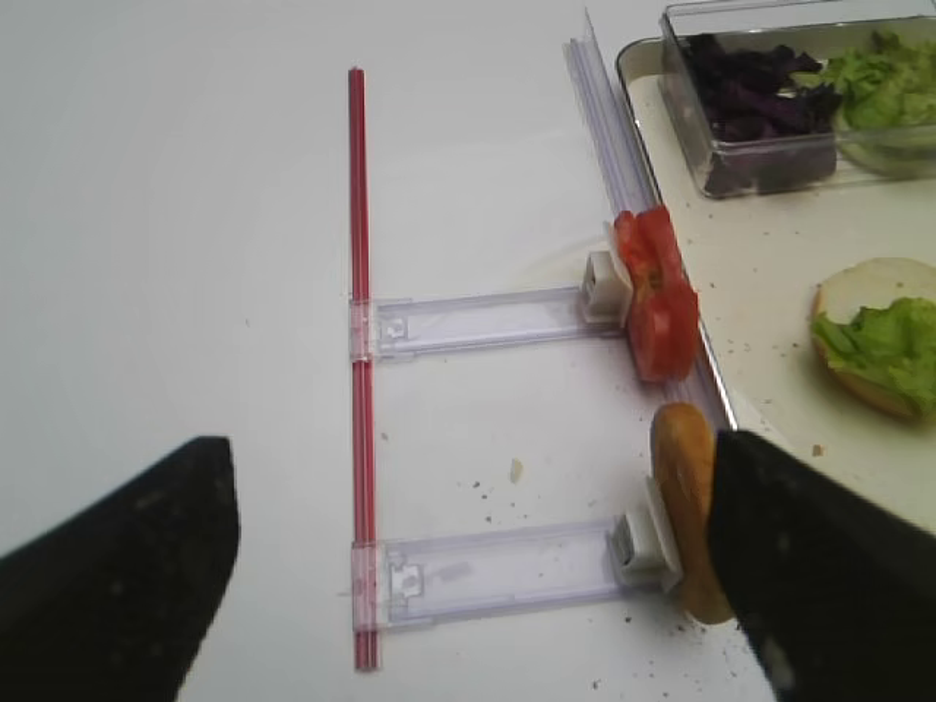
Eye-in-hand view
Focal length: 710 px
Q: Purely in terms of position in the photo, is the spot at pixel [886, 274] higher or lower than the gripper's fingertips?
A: higher
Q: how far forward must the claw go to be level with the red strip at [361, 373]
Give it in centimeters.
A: around 25.5 centimeters
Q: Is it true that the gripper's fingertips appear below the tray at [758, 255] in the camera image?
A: yes
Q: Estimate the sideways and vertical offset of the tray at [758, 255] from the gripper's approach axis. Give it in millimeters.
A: right by 174 millimeters, then down by 52 millimeters
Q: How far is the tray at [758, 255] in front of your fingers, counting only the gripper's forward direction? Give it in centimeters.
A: around 30.9 centimeters
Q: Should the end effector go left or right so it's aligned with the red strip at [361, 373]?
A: left
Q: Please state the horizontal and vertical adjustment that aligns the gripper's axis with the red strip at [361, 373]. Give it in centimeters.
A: left by 5.8 centimeters, then down by 10.4 centimeters
